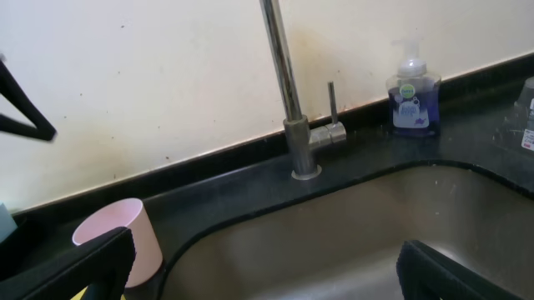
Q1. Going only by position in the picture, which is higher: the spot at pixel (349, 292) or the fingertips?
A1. The fingertips.

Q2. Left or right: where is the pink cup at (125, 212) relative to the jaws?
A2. Left.

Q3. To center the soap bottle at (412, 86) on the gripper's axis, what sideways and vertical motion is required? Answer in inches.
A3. 9.0 in right, then 1.5 in down.

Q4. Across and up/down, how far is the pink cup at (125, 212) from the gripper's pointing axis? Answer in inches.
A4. 7.0 in left, then 6.0 in down.

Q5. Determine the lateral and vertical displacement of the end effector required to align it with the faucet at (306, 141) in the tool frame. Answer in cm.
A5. 5.4 cm right, then 10.0 cm down.

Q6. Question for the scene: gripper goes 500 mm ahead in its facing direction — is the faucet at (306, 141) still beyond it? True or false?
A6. False.

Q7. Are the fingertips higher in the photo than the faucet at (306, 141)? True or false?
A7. False.

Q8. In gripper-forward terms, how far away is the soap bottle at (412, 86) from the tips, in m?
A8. 0.367 m.

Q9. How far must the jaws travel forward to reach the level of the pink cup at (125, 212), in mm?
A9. 185 mm.

